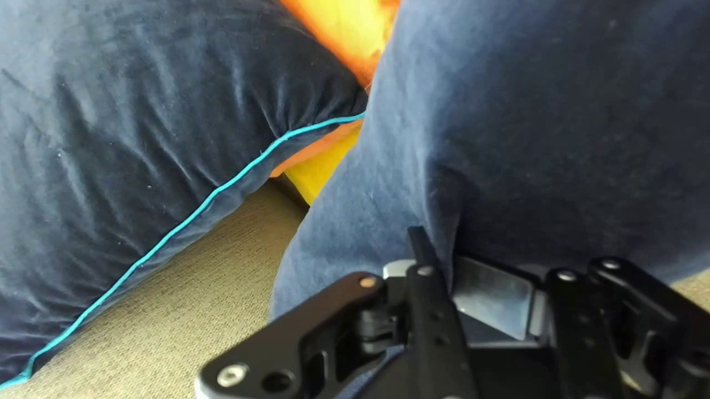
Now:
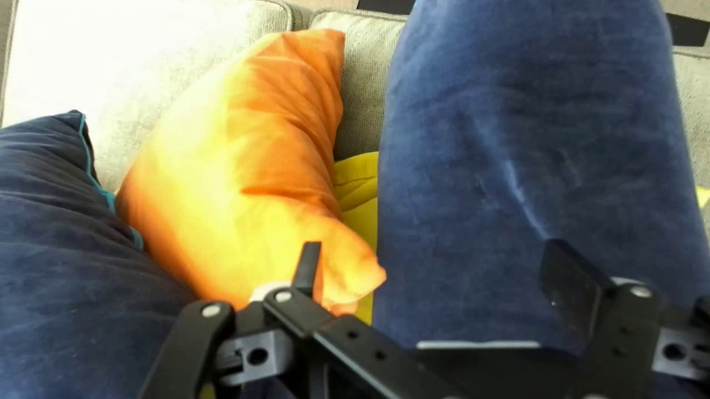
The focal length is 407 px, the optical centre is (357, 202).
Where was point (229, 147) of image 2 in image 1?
out of view
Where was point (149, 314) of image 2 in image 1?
[293, 28]
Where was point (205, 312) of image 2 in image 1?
on the gripper
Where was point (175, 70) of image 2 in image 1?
out of view
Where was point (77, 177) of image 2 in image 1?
out of view
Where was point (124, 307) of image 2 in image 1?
[278, 20]
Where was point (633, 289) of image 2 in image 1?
on the gripper
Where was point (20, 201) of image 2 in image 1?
out of view
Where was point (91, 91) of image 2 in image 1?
out of view
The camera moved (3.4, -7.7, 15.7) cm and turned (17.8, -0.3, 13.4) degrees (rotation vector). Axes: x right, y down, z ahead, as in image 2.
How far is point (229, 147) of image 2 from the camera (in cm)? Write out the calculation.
Same point in image 1: out of view, so can't triangulate
Depth by eye ≈ 26.6 cm
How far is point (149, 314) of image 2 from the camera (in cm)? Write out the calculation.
Same point in image 1: (293, 28)
Lens distortion: small
Without the rotation = (293, 28) rotated by (-17.8, 0.3, -13.4) degrees = (278, 180)
Shift in y = 180 - 314 = -134 px
Pixels from centre = 180 - 202 = -22 px
Depth = (focal length * move down - pixels from centre * move ahead) / shift = (407 * (-7.7) - (-22) * 15.7) / (-134) = (-3133.9 - (-345.4)) / (-134) = -2788.5 / (-134) = 20.8 cm
